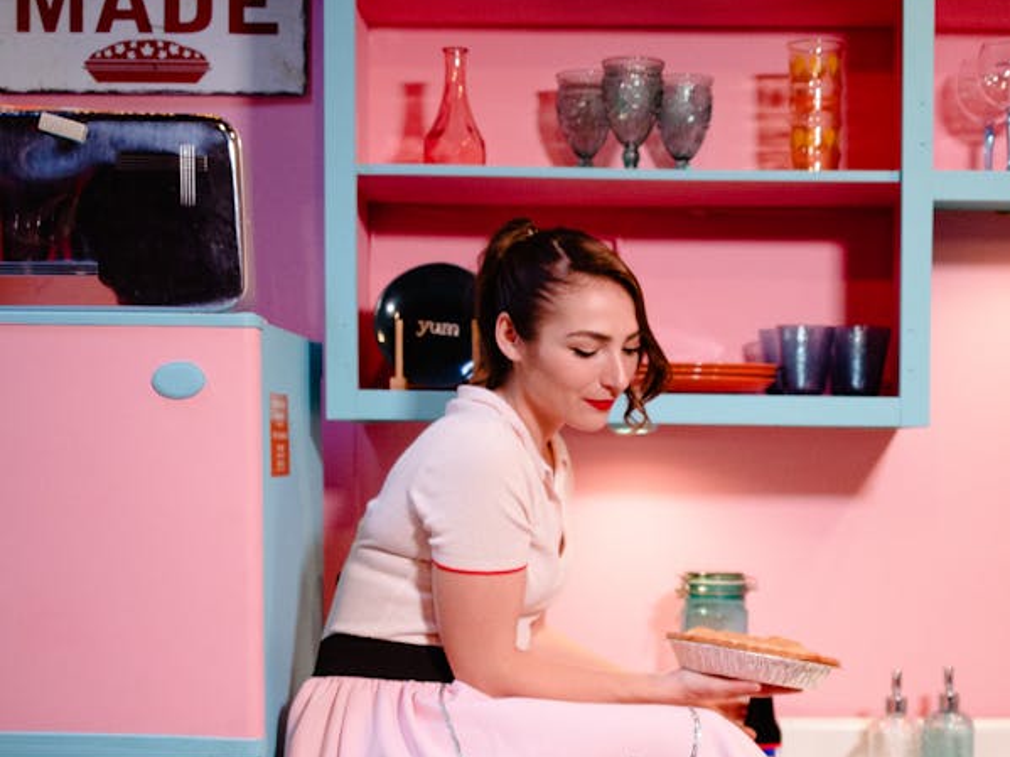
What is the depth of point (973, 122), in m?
2.525
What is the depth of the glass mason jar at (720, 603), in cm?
258.0
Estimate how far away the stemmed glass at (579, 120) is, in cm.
241.6
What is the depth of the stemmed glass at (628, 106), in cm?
239.6
